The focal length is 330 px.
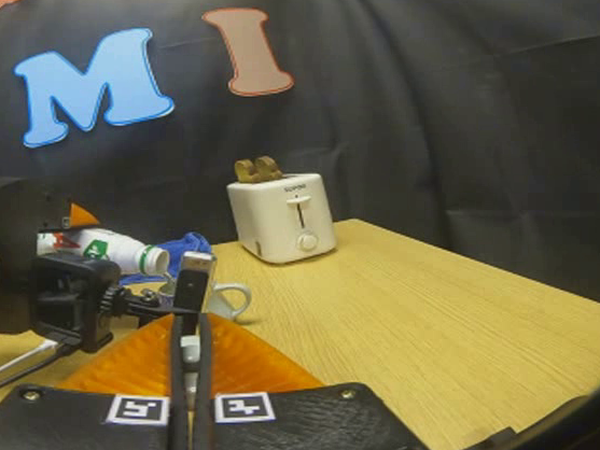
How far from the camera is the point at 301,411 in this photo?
69 millimetres

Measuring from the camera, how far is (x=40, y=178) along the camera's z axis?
51.0 cm

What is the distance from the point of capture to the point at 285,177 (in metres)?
0.576

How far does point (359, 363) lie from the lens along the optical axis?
0.257 meters

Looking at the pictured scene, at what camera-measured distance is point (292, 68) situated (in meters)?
0.666

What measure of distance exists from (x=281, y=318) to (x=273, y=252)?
183 millimetres

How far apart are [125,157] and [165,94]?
0.174m

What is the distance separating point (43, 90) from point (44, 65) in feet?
0.248

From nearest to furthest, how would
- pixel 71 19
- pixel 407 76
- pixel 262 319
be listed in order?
pixel 262 319, pixel 71 19, pixel 407 76

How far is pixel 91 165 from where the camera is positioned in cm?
54.9

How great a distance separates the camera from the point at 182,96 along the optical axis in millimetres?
589

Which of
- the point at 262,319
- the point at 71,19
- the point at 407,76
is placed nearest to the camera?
the point at 262,319

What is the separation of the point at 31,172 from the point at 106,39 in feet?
1.256

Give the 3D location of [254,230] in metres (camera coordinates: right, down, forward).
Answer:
(-0.075, 0.011, 0.538)

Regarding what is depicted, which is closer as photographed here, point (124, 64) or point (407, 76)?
point (124, 64)

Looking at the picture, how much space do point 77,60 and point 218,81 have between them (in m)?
0.317

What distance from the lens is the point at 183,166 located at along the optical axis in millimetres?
624

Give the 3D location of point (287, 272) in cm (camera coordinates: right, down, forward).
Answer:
(-1.7, 8.1, 49.3)

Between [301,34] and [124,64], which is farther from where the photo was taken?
[301,34]

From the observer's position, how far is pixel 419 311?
0.326m

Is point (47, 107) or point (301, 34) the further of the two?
point (301, 34)

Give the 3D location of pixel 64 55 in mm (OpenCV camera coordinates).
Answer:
(-463, -430, 470)

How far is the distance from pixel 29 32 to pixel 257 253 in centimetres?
76.9
